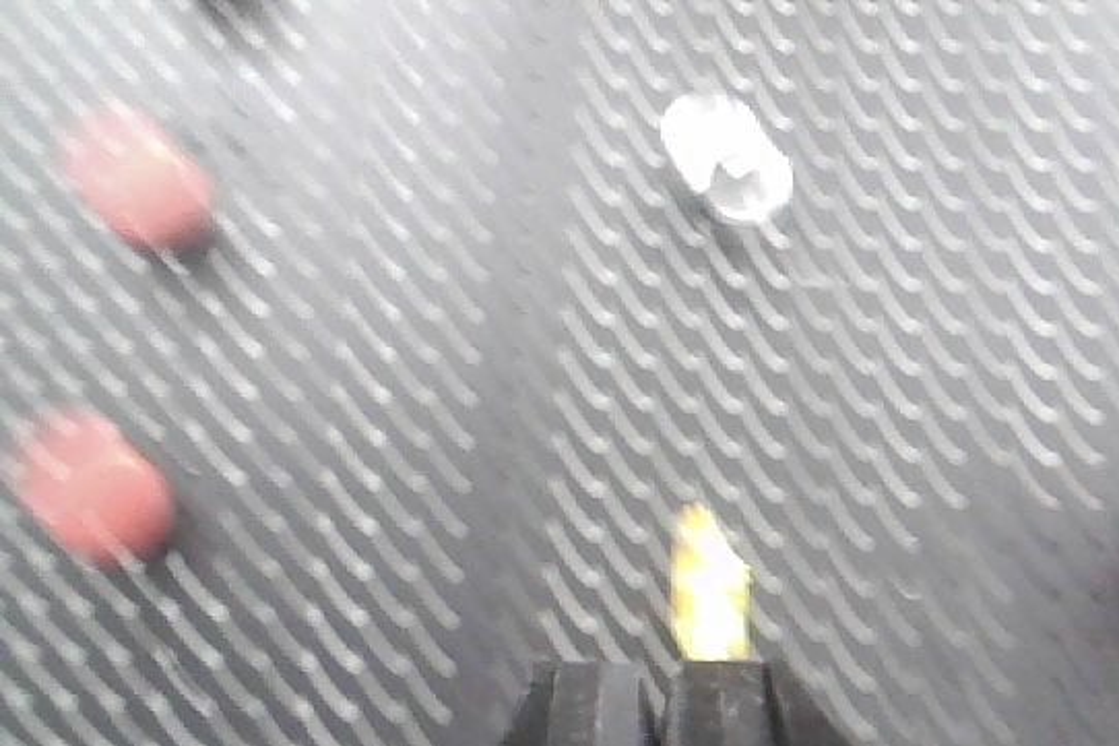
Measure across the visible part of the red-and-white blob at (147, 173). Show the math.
Actual span ≈ 3.8 cm
Opposite edges: (102, 218), (177, 144)
Span in pixels = √((177 − 102)² + (218 − 144)²) = 105 px
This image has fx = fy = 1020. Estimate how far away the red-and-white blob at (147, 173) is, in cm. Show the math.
Depth = focal length × actual span / span in pixels = 1020 × 3.8 / 105 = 36.9 cm
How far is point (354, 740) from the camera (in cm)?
35.0
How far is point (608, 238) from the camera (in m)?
0.385
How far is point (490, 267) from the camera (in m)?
0.383
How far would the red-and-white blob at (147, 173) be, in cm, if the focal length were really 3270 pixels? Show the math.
Depth = focal length × actual span / span in pixels = 3270 × 3.8 / 105 = 118.3 cm
